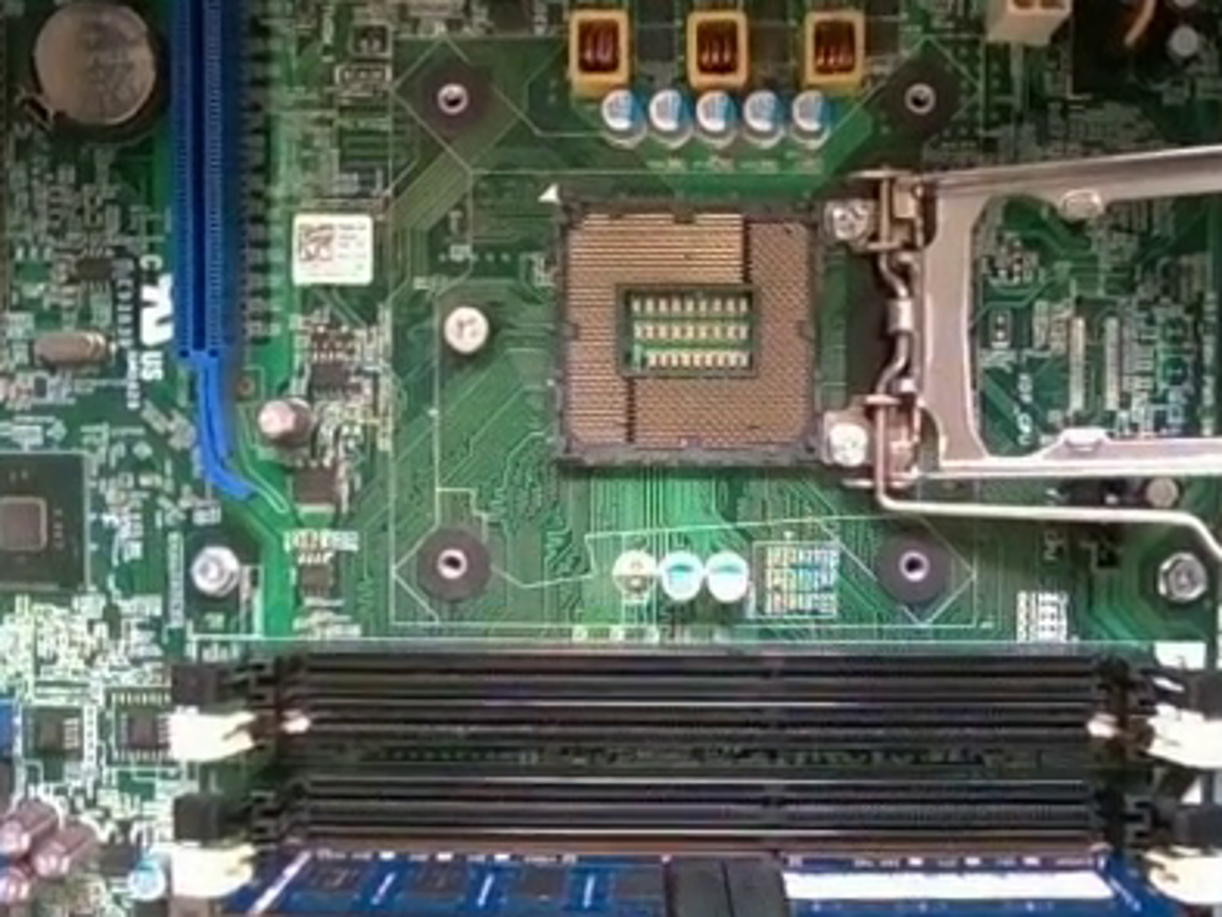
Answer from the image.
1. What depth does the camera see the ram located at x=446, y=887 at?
18 centimeters
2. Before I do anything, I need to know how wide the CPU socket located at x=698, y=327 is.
4 centimeters
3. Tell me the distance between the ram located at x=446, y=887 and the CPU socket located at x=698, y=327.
10 centimeters
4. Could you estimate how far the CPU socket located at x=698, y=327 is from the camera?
20 centimeters
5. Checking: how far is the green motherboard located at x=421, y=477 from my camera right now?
20 centimeters
